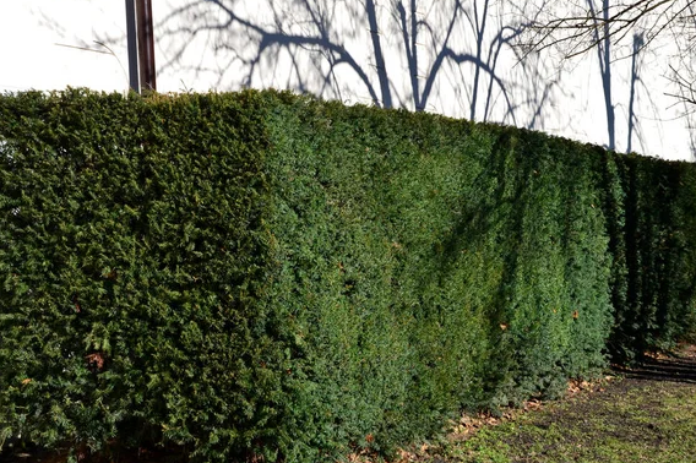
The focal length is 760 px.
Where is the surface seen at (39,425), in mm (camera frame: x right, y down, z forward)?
(-2023, 1275, 5032)

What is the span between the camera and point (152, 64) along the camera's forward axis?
6.57 m

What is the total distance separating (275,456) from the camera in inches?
188

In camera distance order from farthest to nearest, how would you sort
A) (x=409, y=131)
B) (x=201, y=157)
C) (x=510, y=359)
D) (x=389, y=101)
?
(x=389, y=101), (x=510, y=359), (x=409, y=131), (x=201, y=157)

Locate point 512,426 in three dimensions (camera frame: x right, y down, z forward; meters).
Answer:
(1.48, 1.75, 6.84)

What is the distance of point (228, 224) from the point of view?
15.6ft

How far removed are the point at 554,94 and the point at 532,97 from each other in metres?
0.83

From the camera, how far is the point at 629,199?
956 centimetres

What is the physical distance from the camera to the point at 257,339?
476 centimetres

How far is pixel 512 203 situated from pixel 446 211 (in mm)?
1224

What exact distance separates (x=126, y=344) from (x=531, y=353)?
416 centimetres

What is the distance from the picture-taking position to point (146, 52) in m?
6.55

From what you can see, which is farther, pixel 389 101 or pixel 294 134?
pixel 389 101

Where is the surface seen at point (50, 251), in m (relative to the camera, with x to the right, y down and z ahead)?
(-1.93, 0.13, 4.97)

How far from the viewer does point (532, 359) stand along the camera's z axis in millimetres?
7531

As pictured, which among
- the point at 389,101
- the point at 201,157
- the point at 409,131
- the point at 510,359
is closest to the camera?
the point at 201,157

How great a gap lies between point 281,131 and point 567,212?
14.4ft

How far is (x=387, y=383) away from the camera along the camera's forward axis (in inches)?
221

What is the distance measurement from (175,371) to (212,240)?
859mm

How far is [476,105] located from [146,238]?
23.0 feet

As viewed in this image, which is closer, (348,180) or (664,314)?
(348,180)

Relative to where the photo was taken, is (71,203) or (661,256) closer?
(71,203)

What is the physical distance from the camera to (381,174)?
5.59 metres
